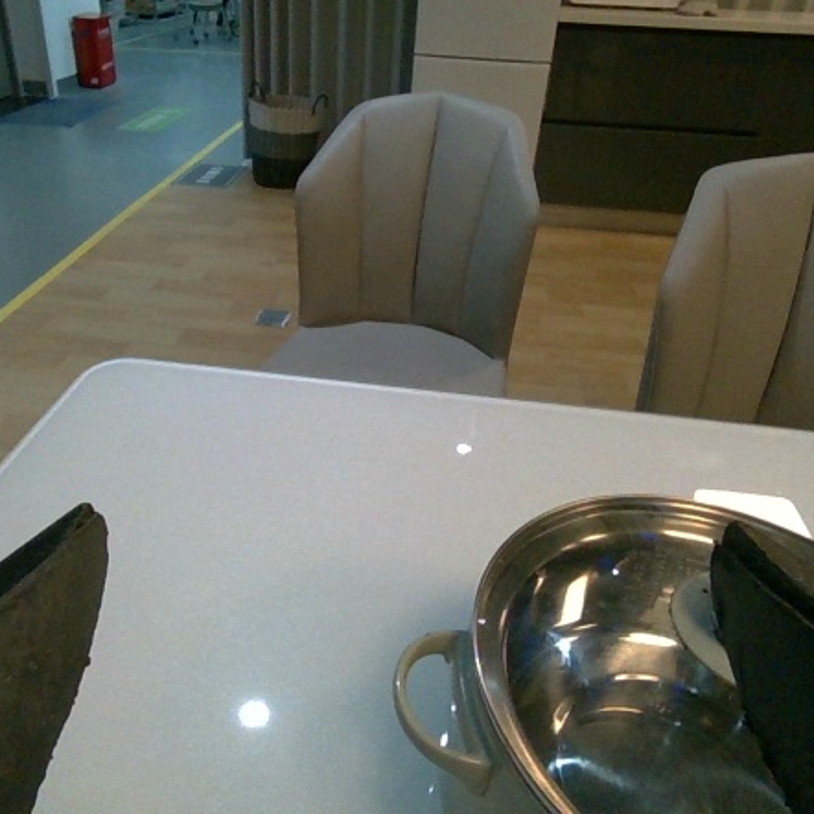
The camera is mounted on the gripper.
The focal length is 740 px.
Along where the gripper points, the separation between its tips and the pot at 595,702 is 19.6 cm.
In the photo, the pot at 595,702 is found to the right of the gripper.
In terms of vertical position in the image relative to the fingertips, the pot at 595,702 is further down.
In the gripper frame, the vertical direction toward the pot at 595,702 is down.
